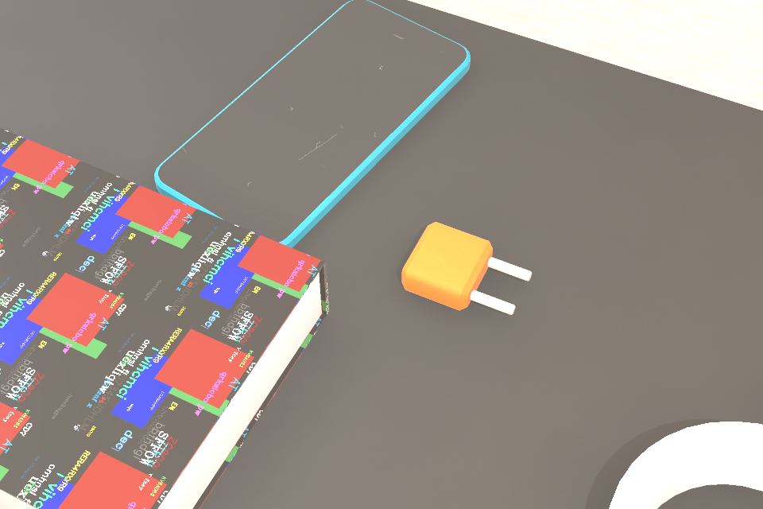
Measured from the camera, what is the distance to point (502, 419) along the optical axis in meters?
0.45

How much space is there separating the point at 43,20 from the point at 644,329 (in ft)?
1.11

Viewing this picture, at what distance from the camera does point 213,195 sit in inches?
20.11

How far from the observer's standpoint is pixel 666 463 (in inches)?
16.25

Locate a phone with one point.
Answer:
(315, 122)

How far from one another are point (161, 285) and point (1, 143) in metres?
0.11

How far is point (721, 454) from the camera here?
1.361ft

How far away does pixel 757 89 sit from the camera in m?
0.80

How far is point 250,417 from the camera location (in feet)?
1.47

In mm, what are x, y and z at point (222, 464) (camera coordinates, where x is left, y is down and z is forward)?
(60, 79, 438)

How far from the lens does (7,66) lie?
0.57 m

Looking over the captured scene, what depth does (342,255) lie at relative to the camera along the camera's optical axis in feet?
1.64

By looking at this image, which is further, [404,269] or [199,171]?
[199,171]

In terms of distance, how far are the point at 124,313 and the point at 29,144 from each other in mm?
102

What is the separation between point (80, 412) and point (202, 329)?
0.05 metres

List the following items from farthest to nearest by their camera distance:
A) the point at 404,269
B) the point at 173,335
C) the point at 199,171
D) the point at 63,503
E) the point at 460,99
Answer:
the point at 460,99
the point at 199,171
the point at 404,269
the point at 173,335
the point at 63,503

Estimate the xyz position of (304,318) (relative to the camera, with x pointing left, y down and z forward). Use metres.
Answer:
(0.031, 0.025, 0.462)

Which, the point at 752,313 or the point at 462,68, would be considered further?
the point at 462,68
